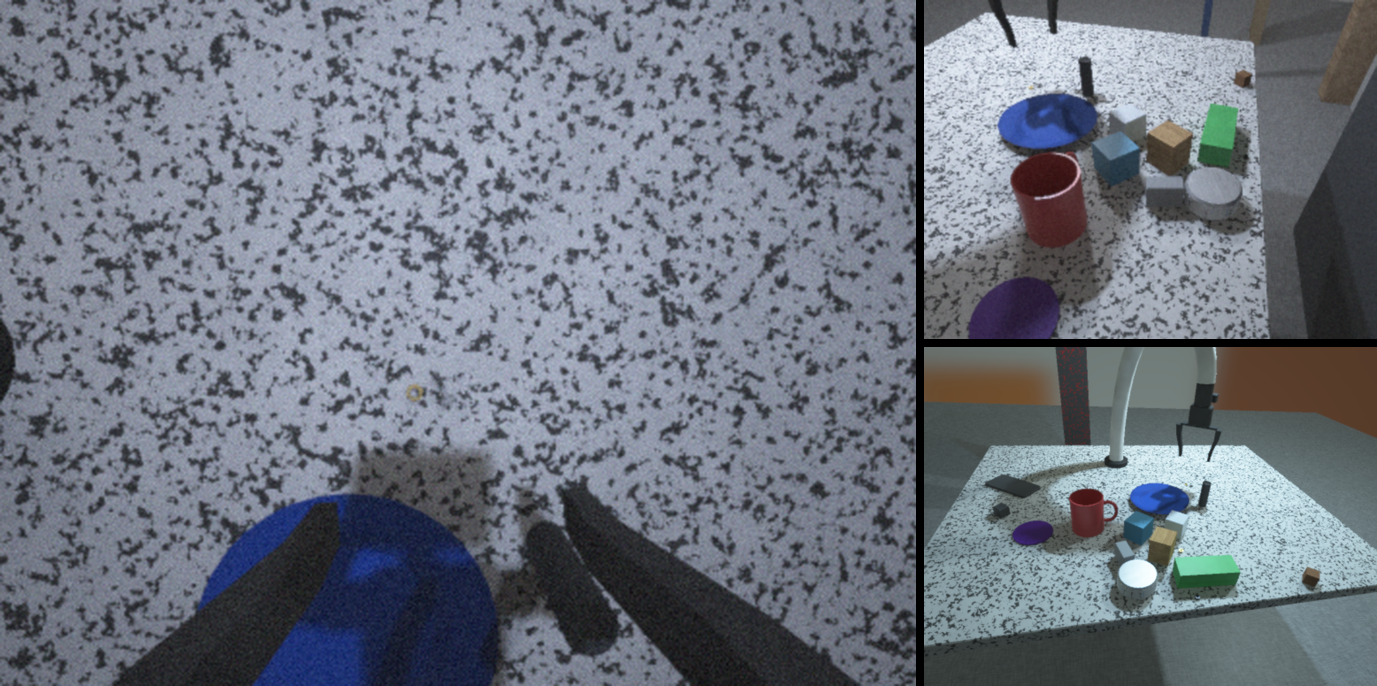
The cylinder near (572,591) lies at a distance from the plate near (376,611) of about 13 centimetres.
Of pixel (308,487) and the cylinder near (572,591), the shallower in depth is the cylinder near (572,591).
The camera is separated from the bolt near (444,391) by 27 centimetres.
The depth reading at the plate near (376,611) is 27 centimetres.
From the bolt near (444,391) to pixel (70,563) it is 26 centimetres.
